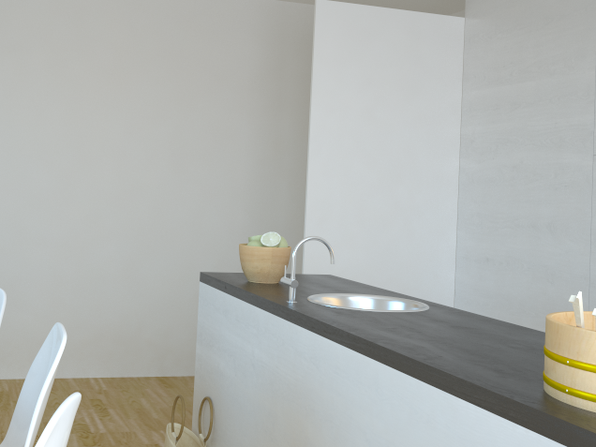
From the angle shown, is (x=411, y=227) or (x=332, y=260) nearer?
(x=332, y=260)

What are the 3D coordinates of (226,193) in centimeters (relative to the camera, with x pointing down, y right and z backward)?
(-21, -51, -587)

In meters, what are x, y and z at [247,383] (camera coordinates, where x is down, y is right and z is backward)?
(0.55, -0.17, -2.90)

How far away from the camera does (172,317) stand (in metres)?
5.77

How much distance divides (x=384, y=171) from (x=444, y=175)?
0.39 m

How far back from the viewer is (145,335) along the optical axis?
225 inches

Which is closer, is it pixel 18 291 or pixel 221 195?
pixel 18 291

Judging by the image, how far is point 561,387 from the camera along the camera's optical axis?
1569 millimetres

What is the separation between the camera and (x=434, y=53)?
4891mm

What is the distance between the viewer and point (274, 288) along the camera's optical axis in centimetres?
308

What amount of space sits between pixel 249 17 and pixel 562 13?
2.41 meters

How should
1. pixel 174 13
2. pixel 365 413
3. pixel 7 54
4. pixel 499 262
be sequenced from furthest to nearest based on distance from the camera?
pixel 174 13 > pixel 7 54 > pixel 499 262 > pixel 365 413

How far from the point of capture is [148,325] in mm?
5706

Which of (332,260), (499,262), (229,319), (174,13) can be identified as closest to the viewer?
(332,260)

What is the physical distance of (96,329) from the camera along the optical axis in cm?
557

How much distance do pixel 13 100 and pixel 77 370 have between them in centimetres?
185

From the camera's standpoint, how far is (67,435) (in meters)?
1.56

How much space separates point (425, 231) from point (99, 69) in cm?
241

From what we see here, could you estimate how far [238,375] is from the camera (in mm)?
2996

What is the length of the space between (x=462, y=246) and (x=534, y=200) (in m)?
0.69

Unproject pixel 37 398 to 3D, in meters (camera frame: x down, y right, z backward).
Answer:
(0.49, -0.73, -2.32)

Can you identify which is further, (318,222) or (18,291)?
(18,291)

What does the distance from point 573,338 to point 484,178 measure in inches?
129
